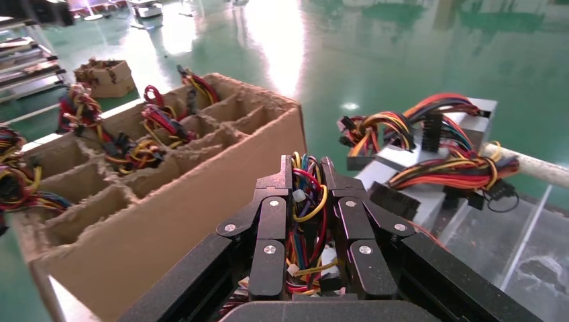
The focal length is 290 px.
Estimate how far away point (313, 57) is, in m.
3.510
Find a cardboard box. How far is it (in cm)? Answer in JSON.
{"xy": [107, 247], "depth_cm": 32.3}
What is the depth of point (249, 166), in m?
0.432
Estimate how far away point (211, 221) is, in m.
0.414
